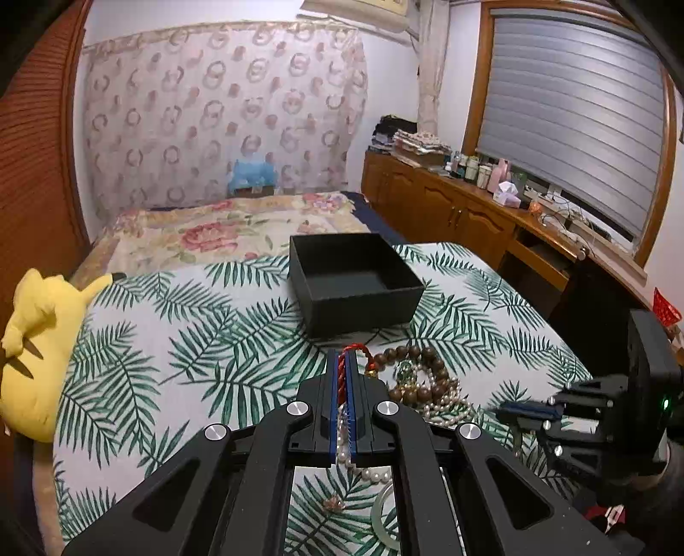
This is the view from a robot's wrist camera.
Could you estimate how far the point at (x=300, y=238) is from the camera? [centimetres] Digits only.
33.2
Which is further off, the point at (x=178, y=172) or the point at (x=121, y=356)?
point at (x=178, y=172)
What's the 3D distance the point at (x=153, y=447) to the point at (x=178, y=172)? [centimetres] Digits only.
205.4
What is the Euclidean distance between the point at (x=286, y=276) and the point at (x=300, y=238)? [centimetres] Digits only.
5.8
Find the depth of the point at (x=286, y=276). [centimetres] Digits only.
35.6
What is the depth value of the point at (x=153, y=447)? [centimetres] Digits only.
15.0
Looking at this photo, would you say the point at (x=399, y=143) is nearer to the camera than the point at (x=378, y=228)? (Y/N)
N
